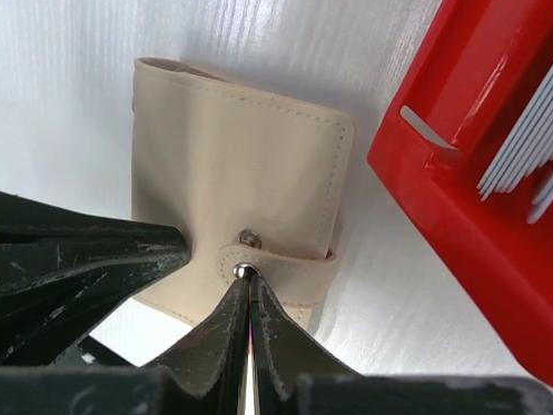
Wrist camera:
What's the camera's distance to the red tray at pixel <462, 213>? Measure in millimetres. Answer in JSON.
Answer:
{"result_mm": 77}
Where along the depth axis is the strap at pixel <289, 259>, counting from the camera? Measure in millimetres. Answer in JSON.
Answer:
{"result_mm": 147}
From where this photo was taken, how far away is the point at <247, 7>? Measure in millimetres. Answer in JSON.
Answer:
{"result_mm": 143}
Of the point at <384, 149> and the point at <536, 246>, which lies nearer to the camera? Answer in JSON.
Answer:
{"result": "point at <536, 246>"}
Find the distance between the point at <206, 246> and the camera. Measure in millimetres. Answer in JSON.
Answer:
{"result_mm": 164}
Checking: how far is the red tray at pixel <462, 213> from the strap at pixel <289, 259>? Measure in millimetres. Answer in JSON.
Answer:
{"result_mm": 77}
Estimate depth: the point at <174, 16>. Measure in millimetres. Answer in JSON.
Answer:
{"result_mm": 155}
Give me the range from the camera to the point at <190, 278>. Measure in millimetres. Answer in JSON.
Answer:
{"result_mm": 174}
